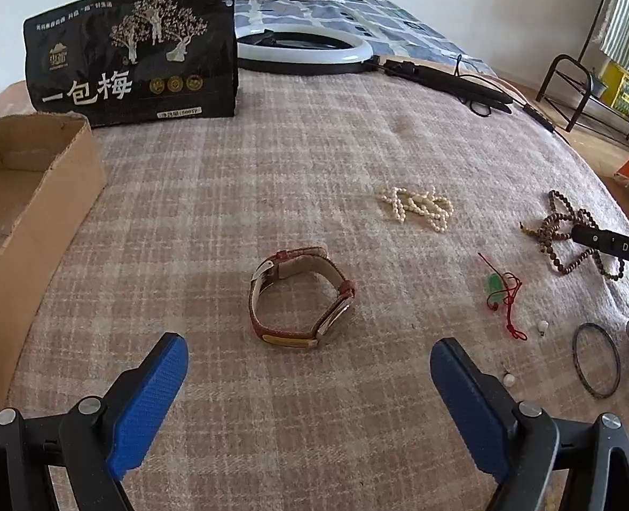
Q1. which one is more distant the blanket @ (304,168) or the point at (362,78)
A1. The point at (362,78).

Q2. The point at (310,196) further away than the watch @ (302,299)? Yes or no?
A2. Yes.

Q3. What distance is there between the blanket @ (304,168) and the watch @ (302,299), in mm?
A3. About 121 millimetres.

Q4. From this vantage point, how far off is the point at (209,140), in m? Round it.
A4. About 0.28 metres.

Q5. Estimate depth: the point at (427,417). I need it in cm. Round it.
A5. About 16 centimetres.

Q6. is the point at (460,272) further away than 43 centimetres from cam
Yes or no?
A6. No.

